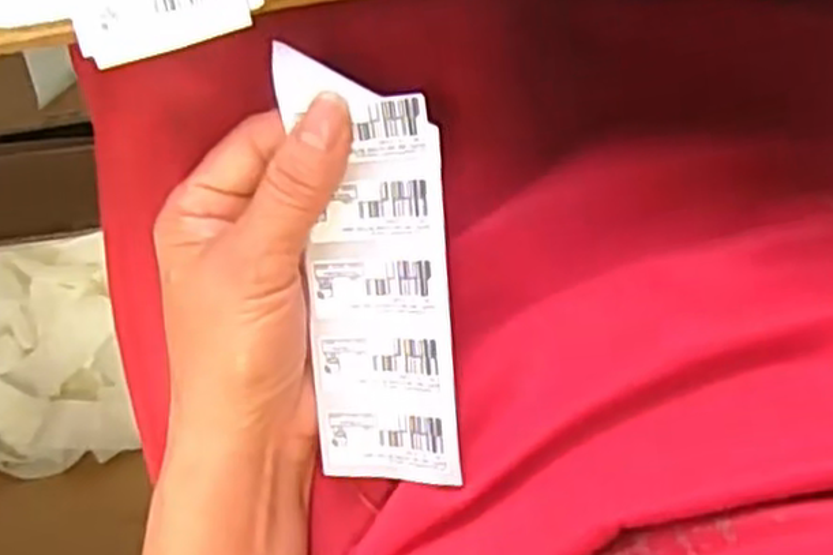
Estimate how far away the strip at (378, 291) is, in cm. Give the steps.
Edges: (353, 80), (403, 483)
Physical size ≈ 13.1 cm
Apparent size = √((403 - 353)² + (483 - 80)²) = 406 px
Focal length ≈ 920 px
Depth = focal length × physical size / apparent size = 920 × 13.1 / 406 = 29.7 cm
